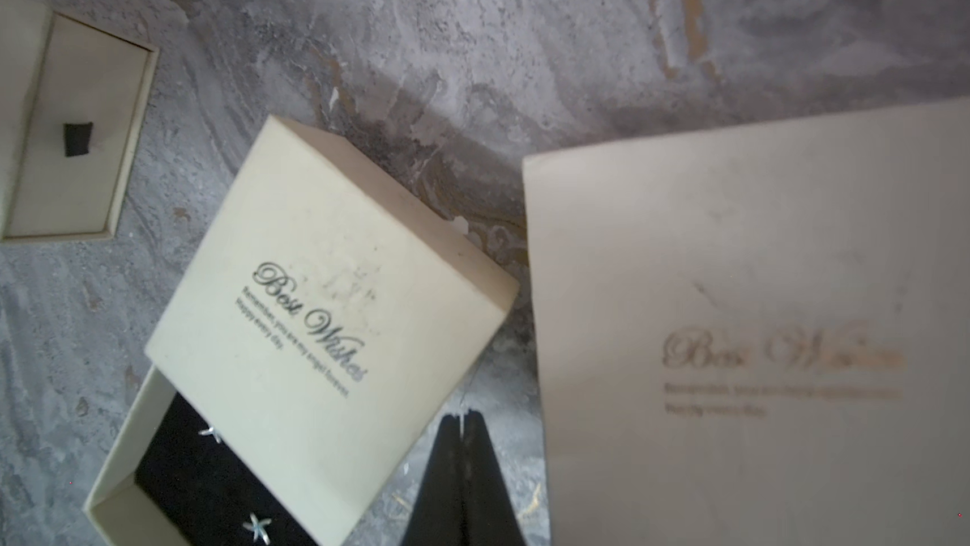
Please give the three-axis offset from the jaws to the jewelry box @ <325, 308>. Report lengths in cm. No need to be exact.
Left by 4 cm, up by 3 cm and forward by 1 cm
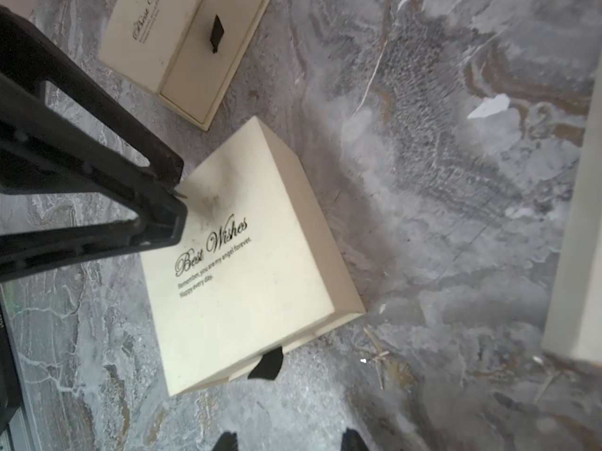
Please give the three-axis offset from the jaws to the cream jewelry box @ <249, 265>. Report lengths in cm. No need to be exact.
Left by 2 cm, up by 4 cm and forward by 4 cm
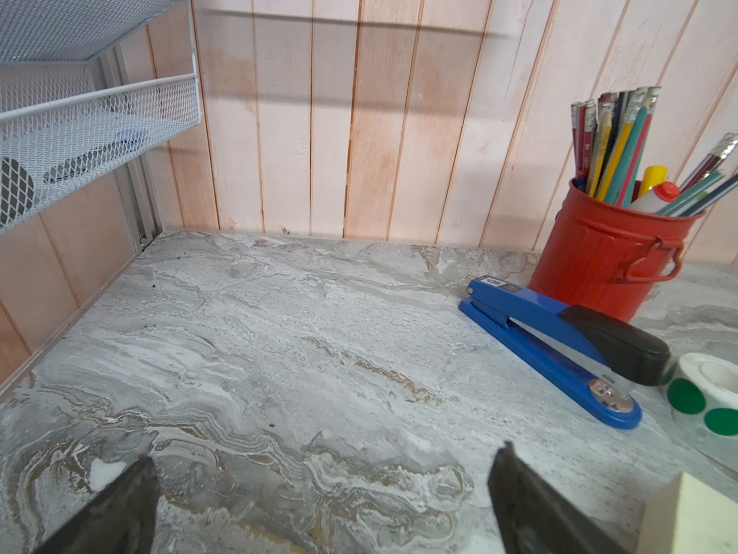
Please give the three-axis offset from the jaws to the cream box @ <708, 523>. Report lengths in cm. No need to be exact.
Right by 19 cm, down by 9 cm and forward by 3 cm
